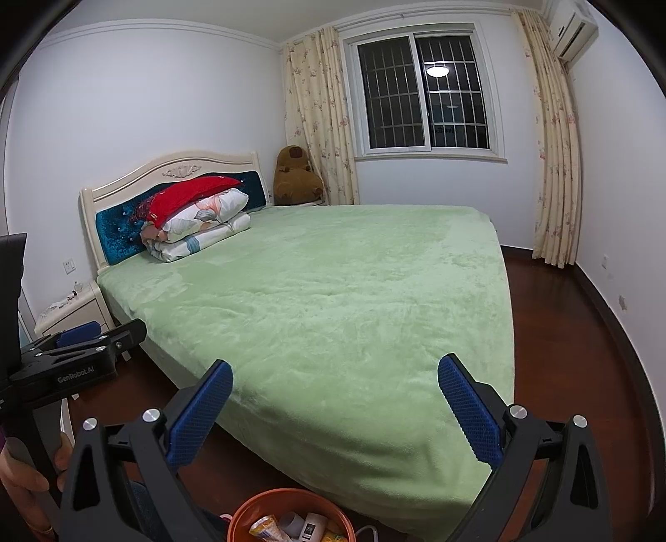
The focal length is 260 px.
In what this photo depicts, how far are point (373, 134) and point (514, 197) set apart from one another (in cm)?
161.7

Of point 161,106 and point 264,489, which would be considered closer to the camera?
point 264,489

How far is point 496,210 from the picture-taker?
1.920 m

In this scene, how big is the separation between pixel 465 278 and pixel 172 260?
1362 mm

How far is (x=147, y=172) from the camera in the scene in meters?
1.356

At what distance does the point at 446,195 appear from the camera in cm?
212.2

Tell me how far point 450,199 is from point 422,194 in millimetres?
282

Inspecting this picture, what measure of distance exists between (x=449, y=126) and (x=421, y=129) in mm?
307

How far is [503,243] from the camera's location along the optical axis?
200.5 centimetres

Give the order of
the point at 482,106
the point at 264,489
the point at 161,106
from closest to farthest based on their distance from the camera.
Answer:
the point at 264,489 → the point at 161,106 → the point at 482,106

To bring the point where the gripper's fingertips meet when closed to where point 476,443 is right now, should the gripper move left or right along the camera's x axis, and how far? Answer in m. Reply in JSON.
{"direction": "right", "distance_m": 0.057}

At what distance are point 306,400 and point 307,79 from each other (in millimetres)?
3062

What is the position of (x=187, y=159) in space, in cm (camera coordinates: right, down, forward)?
(-120.4, -105.3, 162.9)

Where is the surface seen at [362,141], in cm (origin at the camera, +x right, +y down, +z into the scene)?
(28.8, -155.8, 235.9)

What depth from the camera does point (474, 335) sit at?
0.400 metres

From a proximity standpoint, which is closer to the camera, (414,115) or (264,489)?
(264,489)

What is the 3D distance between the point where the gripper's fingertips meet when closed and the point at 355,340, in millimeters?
296

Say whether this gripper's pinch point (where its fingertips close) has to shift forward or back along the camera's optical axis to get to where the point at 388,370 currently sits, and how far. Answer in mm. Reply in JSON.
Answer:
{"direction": "forward", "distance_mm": 218}

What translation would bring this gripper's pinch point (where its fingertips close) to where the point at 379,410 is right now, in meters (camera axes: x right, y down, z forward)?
(0.054, 0.113, 0.161)

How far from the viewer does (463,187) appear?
2.011 metres

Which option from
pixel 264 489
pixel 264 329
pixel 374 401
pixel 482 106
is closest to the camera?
pixel 374 401

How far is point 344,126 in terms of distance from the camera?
2198 mm

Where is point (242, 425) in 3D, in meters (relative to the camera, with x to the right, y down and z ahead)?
(-0.179, 0.263, 0.421)

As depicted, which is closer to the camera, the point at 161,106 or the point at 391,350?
the point at 391,350

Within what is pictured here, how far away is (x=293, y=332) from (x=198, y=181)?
4.490 ft

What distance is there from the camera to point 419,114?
207.9cm

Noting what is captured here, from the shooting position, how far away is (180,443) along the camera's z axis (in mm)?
68
